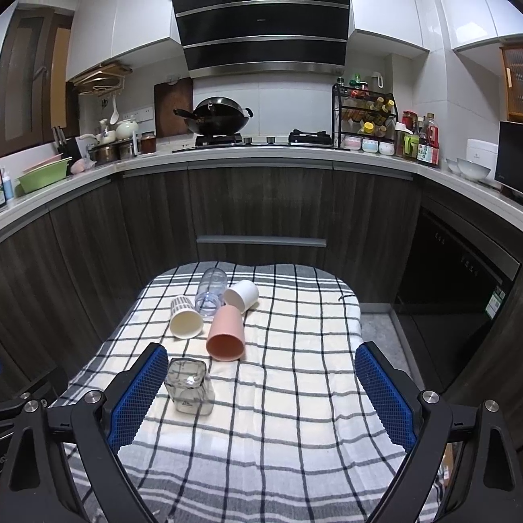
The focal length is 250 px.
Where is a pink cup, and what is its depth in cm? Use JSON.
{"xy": [225, 344], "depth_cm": 47.7}
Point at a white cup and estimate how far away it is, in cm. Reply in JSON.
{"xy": [242, 295], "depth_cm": 56.0}
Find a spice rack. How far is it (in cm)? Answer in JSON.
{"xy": [350, 111], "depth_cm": 106.5}
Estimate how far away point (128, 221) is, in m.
1.094
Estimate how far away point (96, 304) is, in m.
0.911
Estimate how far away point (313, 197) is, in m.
0.961
